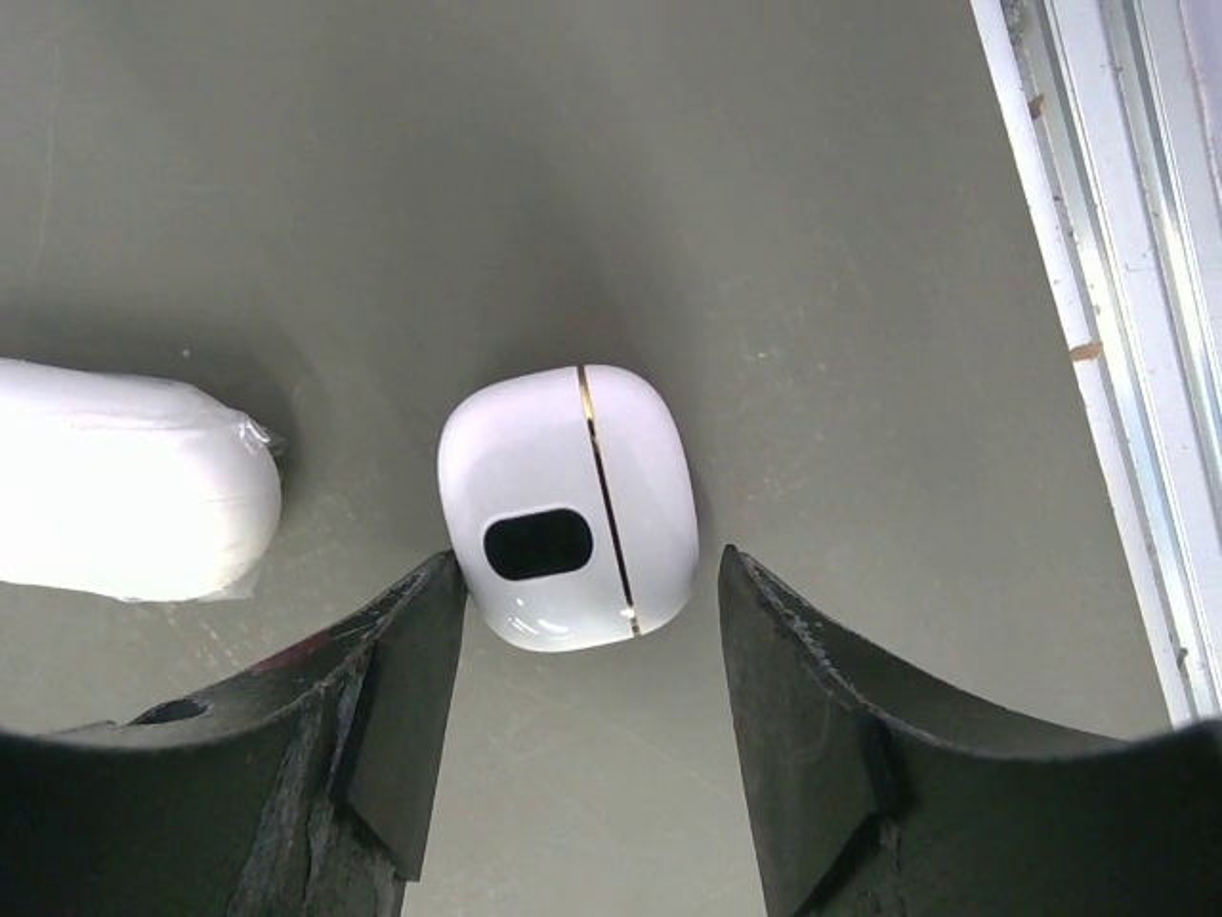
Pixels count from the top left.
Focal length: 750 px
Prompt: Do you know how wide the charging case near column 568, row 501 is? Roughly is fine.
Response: 42 millimeters wide.

